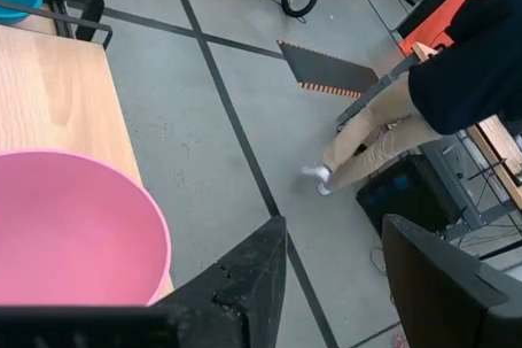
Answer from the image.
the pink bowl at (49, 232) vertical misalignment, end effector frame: 109 millimeters down
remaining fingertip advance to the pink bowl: 181 millimeters
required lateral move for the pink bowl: left
